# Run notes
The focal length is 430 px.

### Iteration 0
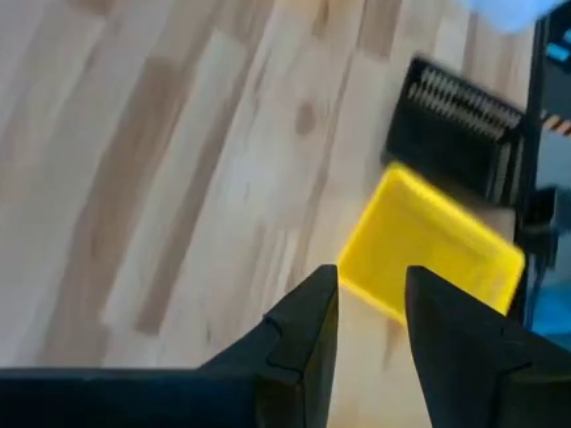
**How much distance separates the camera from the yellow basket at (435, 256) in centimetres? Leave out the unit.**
41.2


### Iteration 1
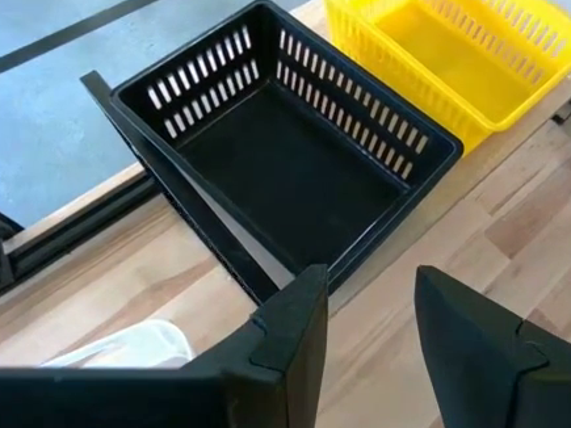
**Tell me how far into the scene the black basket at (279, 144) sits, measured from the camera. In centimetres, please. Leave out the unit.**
28.4


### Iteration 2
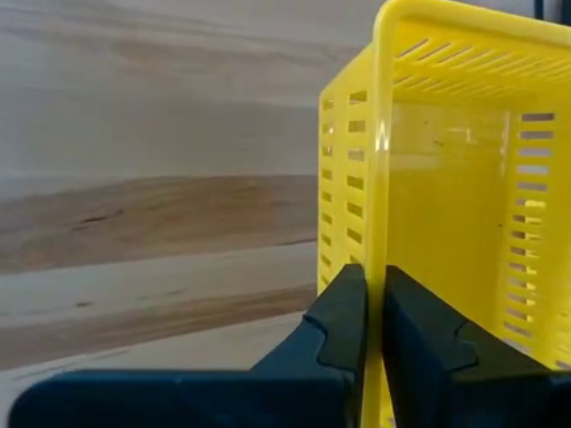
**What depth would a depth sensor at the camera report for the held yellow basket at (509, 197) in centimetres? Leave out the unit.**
17.4

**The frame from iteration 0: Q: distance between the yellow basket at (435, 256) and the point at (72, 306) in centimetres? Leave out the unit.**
31.9


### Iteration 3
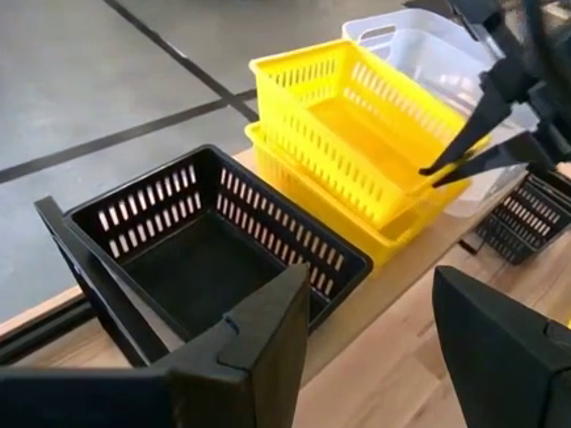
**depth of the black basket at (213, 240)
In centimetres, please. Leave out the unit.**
33.4

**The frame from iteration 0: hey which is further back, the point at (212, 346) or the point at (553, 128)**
point at (553, 128)

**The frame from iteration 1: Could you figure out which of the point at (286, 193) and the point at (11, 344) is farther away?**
point at (11, 344)

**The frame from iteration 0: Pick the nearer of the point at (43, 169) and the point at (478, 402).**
point at (478, 402)

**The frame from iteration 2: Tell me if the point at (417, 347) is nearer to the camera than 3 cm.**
No

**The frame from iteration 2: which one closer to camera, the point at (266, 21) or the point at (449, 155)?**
point at (449, 155)

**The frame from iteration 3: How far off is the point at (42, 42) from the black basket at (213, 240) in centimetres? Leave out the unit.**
274.3

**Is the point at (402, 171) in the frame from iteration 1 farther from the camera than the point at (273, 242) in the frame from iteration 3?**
No

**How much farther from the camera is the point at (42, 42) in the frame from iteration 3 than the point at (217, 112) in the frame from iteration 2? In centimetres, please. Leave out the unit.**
229.3

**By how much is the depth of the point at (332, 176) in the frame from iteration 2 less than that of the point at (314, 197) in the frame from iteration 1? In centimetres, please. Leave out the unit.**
13.7

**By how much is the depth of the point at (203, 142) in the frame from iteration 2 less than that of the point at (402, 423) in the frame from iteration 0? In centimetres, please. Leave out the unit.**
12.5

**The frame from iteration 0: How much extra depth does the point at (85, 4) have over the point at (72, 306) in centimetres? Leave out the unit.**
5.3

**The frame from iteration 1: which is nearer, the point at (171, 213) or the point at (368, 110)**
point at (368, 110)

